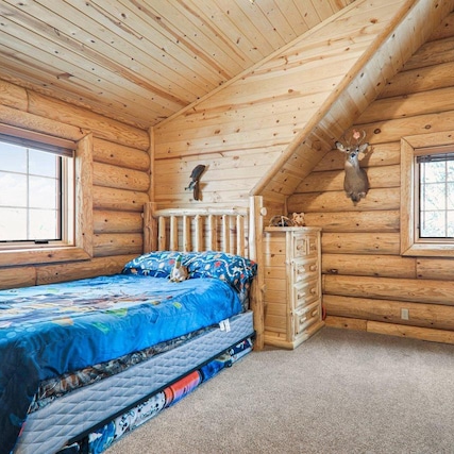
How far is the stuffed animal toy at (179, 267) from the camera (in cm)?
292.4
